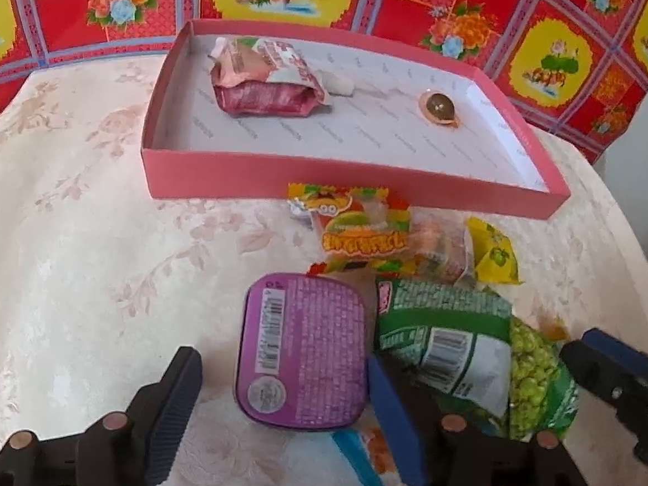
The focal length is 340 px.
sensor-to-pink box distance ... 20.6 centimeters
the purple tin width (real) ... 4.3 centimeters
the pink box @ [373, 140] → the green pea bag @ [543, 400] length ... 18.0 centimeters
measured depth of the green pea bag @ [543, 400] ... 9.6 centimeters
